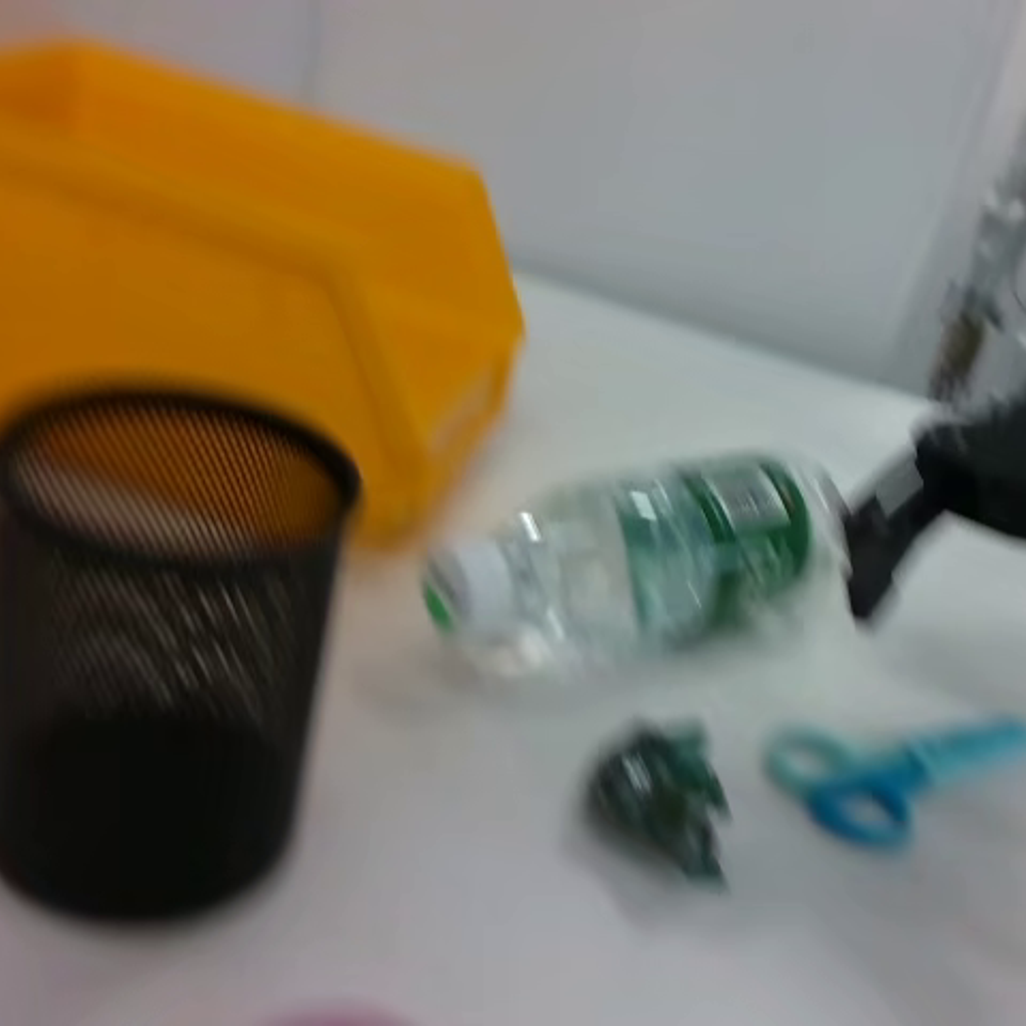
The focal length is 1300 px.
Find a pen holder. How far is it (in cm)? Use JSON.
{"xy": [152, 644], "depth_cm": 27.8}
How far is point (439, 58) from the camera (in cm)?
79.2
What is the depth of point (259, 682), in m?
0.30
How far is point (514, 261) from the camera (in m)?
0.85
